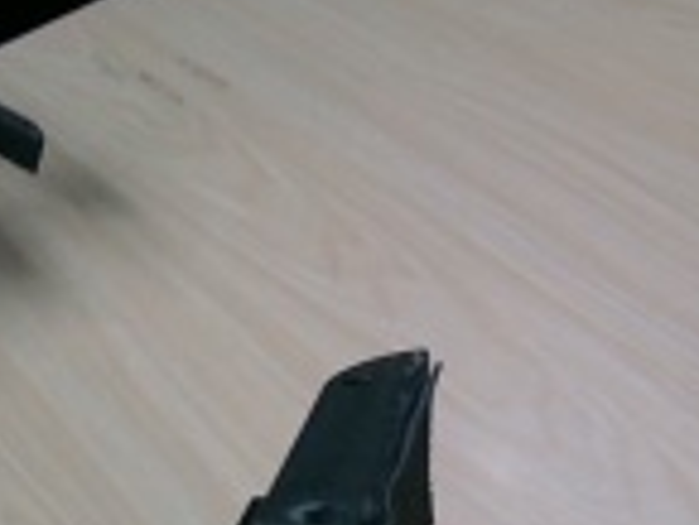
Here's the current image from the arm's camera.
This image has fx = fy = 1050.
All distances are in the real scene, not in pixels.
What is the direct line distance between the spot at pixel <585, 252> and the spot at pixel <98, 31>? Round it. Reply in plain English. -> 39 cm or so.
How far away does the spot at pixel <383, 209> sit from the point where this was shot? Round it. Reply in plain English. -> Roughly 50 cm.
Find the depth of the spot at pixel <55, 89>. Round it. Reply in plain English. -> Estimated at 66 cm.
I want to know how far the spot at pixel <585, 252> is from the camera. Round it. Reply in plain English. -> About 45 cm.
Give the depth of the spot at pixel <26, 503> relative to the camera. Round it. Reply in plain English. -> I'd say 42 cm.
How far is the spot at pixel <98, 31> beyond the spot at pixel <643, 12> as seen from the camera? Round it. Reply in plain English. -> 12 cm, approximately.
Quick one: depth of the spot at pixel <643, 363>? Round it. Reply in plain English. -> About 39 cm.
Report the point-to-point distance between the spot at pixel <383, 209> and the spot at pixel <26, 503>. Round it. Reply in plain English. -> 20 cm
